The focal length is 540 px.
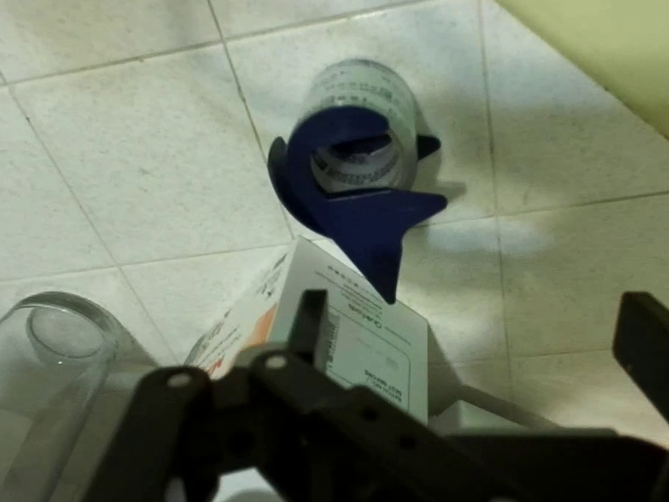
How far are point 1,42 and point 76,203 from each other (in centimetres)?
8.3

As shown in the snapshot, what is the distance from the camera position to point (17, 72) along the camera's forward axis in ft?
0.841

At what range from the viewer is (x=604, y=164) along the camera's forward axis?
0.248 m

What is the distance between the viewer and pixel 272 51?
0.772 ft

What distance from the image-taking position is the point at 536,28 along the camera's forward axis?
214mm

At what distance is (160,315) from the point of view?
13.54 inches

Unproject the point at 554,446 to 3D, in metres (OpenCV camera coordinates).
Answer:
(0.038, 0.034, 0.090)

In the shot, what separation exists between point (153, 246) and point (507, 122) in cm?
20.1

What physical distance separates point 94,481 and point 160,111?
0.207 metres

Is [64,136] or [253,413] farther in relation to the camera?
[64,136]

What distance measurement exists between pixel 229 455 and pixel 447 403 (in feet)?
0.903

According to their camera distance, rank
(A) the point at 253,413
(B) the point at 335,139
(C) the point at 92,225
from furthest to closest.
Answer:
(C) the point at 92,225, (B) the point at 335,139, (A) the point at 253,413

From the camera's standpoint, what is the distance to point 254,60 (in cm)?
23.9

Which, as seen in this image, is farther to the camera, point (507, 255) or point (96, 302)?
point (96, 302)

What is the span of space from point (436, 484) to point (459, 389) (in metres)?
0.297

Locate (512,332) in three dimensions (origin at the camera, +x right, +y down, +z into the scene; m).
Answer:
(0.108, 0.049, 0.319)

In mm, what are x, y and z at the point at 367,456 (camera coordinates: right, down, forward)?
(5, 31, 82)

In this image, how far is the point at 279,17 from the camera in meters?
0.227

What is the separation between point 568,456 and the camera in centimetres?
8.8

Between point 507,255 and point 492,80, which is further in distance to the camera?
point 507,255

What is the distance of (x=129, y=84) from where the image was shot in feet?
0.830

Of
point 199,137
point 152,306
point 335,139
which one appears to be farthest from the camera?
point 152,306

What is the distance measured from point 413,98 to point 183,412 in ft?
0.587
